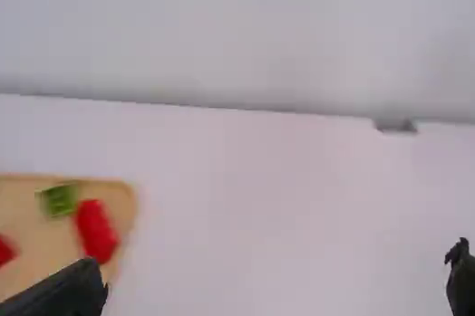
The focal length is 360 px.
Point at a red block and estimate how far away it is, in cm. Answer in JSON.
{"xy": [98, 235], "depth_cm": 35.2}
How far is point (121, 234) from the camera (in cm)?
38.5
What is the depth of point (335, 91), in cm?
56.1
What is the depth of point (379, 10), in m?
0.468
